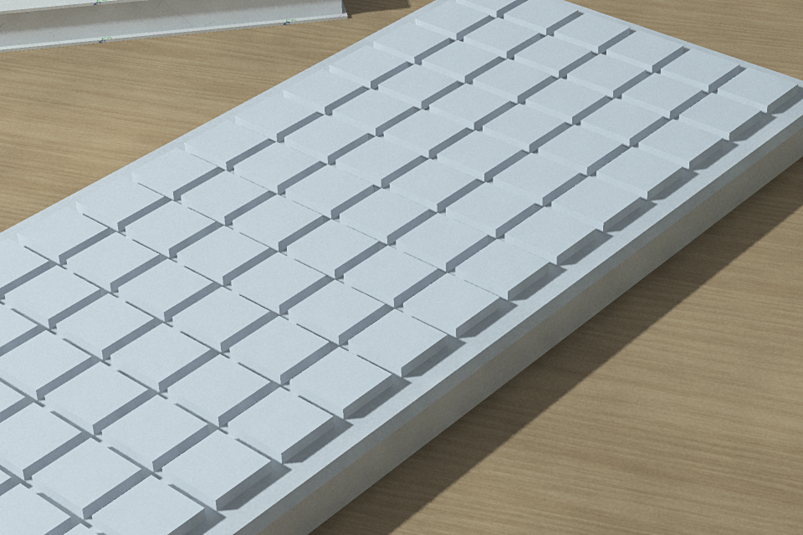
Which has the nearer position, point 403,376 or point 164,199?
point 403,376

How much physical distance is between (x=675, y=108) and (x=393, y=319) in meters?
0.123

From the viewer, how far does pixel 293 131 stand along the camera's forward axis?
0.491 m

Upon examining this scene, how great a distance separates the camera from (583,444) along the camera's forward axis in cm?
40.1

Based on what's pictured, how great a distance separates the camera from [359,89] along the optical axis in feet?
1.663

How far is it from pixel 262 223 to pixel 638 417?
10.8 cm

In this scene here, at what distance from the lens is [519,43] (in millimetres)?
526

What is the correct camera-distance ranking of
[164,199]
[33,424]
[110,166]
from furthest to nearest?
[110,166]
[164,199]
[33,424]

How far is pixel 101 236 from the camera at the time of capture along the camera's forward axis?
44.9 cm

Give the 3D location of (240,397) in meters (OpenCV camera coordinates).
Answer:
(-0.035, 0.028, 0.391)

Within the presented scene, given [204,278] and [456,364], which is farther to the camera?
[204,278]

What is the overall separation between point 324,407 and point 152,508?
0.048 m

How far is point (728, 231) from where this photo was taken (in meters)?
0.471

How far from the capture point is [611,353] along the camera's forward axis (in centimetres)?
42.9

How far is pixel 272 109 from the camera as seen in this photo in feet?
1.632

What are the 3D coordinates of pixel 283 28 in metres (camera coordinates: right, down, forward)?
(-0.038, -0.077, 0.576)

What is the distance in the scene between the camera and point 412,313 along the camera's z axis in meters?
0.418

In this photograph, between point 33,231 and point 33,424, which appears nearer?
point 33,424

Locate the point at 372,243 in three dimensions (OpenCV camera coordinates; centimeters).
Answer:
(-0.7, -0.6, 44.0)

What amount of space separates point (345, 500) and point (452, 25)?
0.199m

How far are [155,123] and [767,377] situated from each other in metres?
0.203

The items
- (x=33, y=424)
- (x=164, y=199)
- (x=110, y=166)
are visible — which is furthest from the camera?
(x=110, y=166)

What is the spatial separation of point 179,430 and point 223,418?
1.1cm
